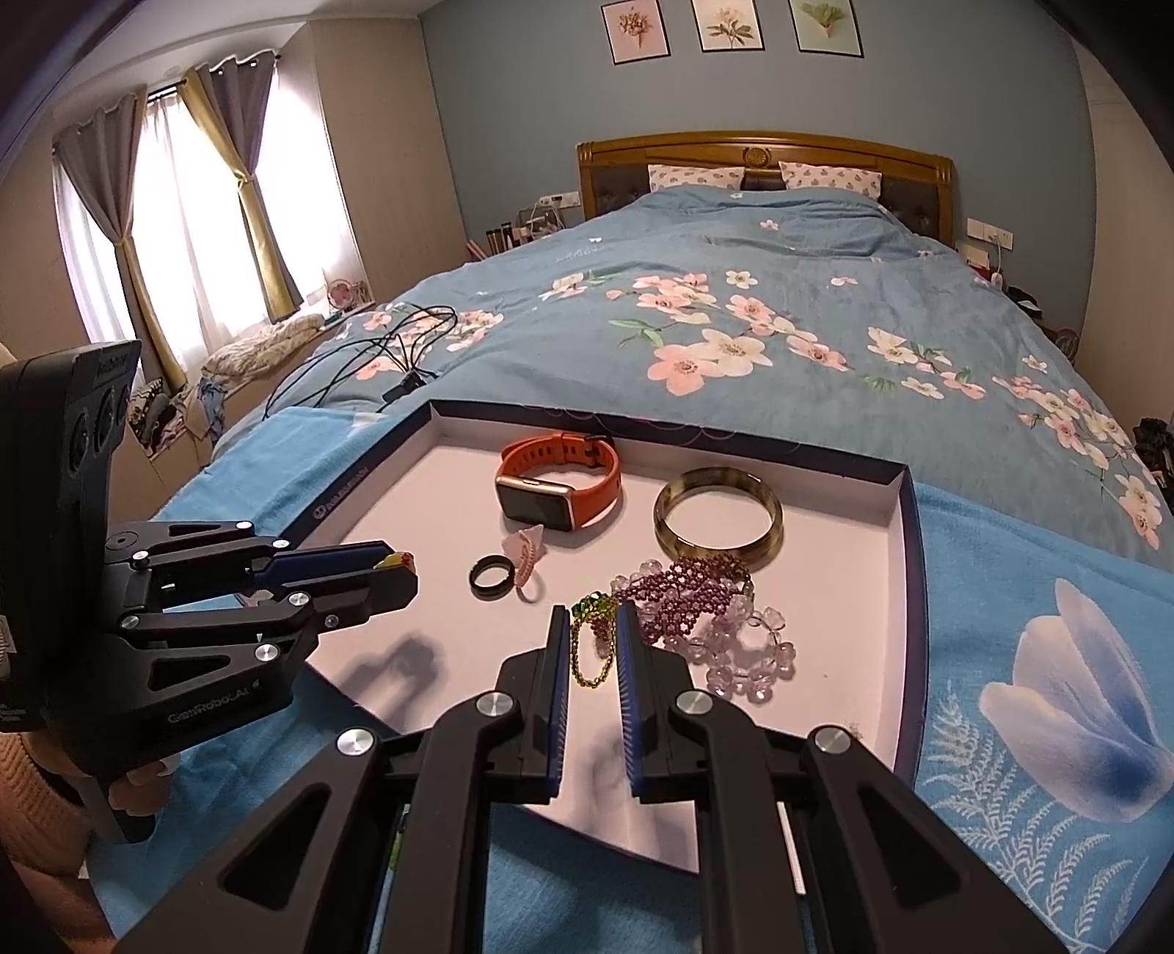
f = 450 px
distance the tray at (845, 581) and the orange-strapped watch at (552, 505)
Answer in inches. 5.5 inches
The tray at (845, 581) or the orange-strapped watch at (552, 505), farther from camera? the orange-strapped watch
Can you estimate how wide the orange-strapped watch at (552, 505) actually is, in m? 0.062 meters
